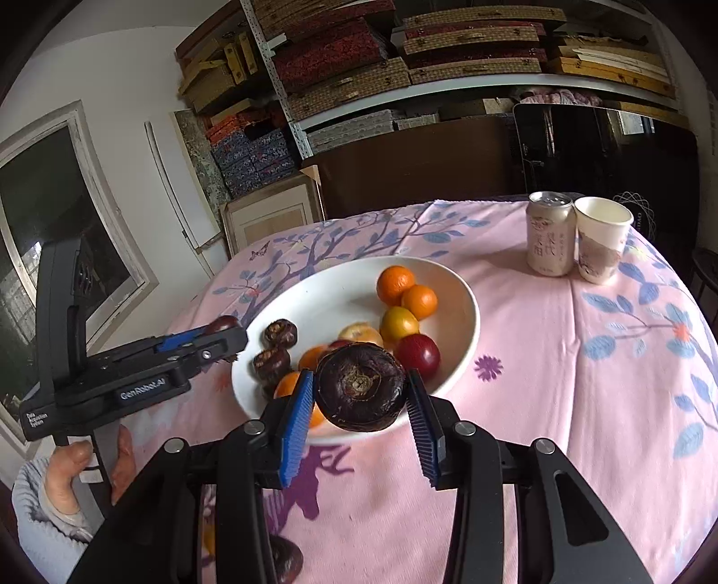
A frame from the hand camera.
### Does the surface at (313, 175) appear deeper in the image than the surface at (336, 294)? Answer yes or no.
yes

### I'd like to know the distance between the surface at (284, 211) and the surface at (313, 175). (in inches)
9.2

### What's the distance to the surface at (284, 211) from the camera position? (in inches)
48.7

